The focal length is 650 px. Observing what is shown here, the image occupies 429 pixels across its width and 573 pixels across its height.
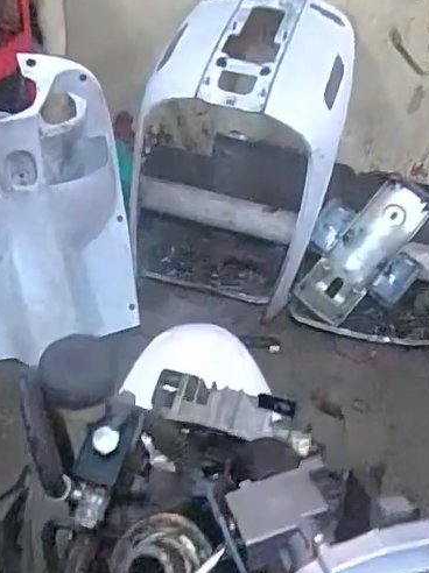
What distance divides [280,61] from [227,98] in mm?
120

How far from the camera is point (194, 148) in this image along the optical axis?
1675 mm

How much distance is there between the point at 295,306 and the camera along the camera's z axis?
4.957ft

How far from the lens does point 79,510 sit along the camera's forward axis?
335 mm

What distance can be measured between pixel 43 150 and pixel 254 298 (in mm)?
617

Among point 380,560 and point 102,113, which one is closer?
point 380,560

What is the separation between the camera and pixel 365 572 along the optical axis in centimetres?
26.9

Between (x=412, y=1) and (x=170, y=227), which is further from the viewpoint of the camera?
(x=170, y=227)

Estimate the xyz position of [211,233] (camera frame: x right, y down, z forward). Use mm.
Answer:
(-7, -133, 1642)

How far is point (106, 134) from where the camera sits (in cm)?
127.3

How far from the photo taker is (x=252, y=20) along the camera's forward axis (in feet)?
4.287

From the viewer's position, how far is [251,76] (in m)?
1.229

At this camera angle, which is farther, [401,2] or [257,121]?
[257,121]

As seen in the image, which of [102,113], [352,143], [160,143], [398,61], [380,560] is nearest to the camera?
[380,560]

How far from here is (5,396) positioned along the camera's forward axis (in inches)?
55.03

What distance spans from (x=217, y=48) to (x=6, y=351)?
75.8 cm

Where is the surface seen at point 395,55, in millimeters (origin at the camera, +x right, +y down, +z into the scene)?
(376, -479, 1366)

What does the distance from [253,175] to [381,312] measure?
0.456m

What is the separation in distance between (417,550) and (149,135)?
1.526m

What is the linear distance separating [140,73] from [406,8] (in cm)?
68.0

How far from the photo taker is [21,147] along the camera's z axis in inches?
44.65

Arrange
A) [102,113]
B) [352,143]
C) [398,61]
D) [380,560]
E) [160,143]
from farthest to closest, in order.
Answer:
[160,143] > [352,143] > [398,61] > [102,113] > [380,560]

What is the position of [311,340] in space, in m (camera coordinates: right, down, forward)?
(0.222, 0.124, 1.474)
